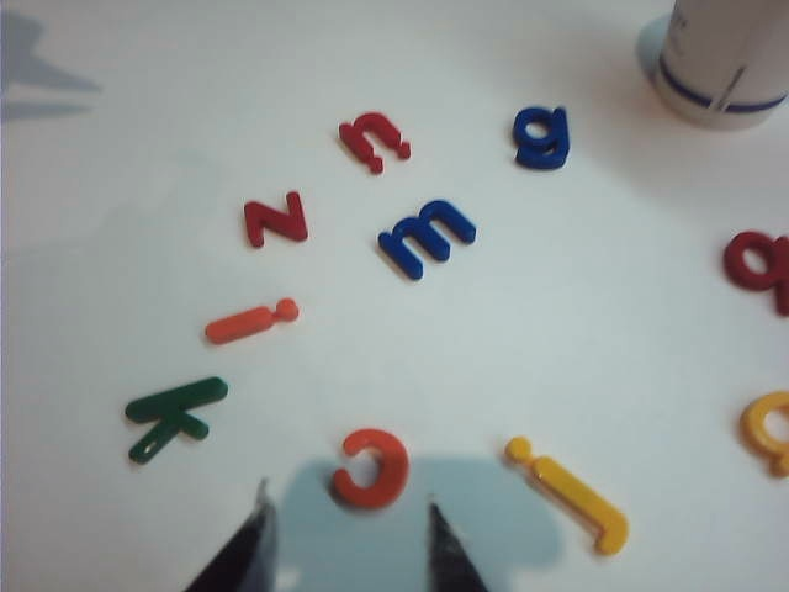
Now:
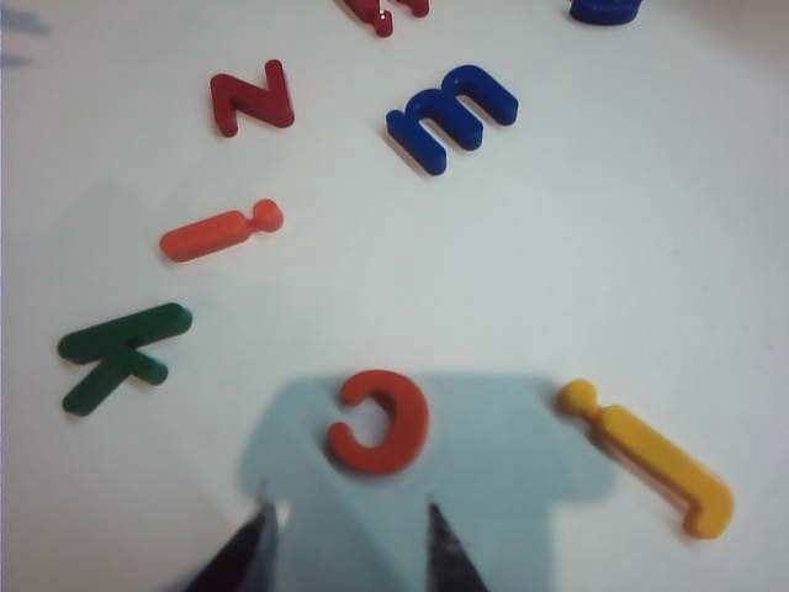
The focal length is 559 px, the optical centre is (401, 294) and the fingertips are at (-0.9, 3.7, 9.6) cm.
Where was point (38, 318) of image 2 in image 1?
[108, 387]
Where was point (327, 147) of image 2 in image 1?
[333, 257]
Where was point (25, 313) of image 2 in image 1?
[97, 384]
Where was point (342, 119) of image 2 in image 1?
[344, 236]
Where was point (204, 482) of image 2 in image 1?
[236, 514]
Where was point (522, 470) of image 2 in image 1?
[477, 505]
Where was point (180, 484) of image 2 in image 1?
[218, 515]
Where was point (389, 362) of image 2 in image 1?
[378, 423]
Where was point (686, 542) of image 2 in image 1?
[595, 558]
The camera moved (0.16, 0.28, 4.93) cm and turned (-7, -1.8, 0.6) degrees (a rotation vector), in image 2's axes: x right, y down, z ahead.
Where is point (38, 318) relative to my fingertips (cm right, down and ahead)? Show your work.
Match in image 1: (108, 387)
Lens distortion: small
Without the rotation = (108, 387) rotated by (7, 1.8, -0.6) degrees = (134, 320)
Shift in x = 134 − 38 = 96 px
Pixels from centre = 134 − 401 = -267 px
Depth = (focal length × move right − pixels from centre × move ahead) ÷ shift = (559 × 0.16 − (-267) × 4.93) ÷ 96 = (89.44 − (-1316.31)) ÷ 96 = 1405.75 ÷ 96 = 14.6 cm
Right of the camera = (x − centre x) × depth ÷ focal length = (38 − 401) × 14.6 ÷ 559 = -9.5 cm
Down from the camera = (y − centre y) × depth ÷ focal length = (318 − 294) × 14.6 ÷ 559 = 0.6 cm
Offset = (right, down, depth) − fingertips = (-9.5, 0.6, 14.6) − (-0.9, 3.7, 9.6) = (-8.6, -3.1, 5.0) cm
Would the fingertips close on that exact spot? no
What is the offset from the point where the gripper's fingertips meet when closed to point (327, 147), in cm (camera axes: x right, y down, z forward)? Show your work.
Match in image 1: (333, 257)
Lens distortion: small
Without the rotation = (333, 257) rotated by (7, 1.8, -0.6) degrees = (349, 188)
Shift in y = 188 − 147 = 41 px
Pixels from centre = 188 − 294 = -106 px
Depth = (focal length × move down − pixels from centre × move ahead) ÷ shift = (559 × 0.28 − (-106) × 4.93) ÷ 41 = (156.52 − (-522.58)) ÷ 41 = 679.1 ÷ 41 = 16.6 cm
Right of the camera = (x − centre x) × depth ÷ focal length = (327 − 401) × 16.6 ÷ 559 = -2.2 cm
Down from the camera = (y − centre y) × depth ÷ focal length = (147 − 294) × 16.6 ÷ 559 = -4.4 cm
Offset = (right, down, depth) − fingertips = (-2.2, -4.4, 16.6) − (-0.9, 3.7, 9.6) = (-1.3, -8.1, 7.0) cm
Would the fingertips close on that exact spot? no
